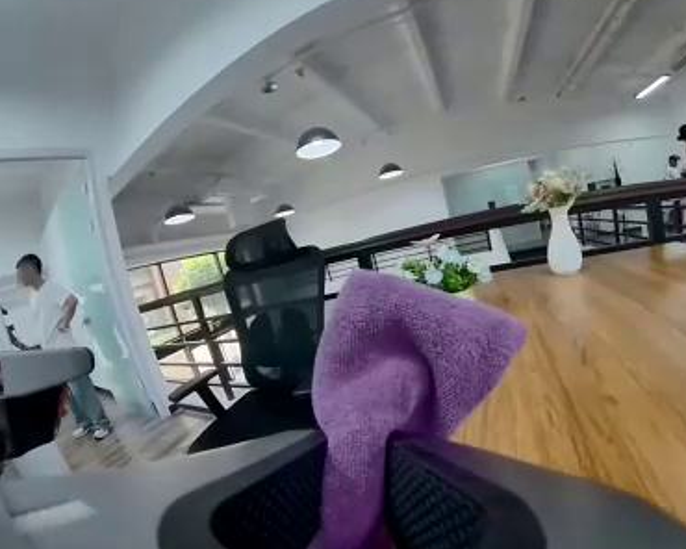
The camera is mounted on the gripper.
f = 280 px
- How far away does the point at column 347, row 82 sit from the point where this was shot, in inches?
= 162.1
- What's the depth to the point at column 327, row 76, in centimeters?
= 368.8
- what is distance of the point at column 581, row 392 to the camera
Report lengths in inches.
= 10.0
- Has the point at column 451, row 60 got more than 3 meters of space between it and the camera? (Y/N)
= Y
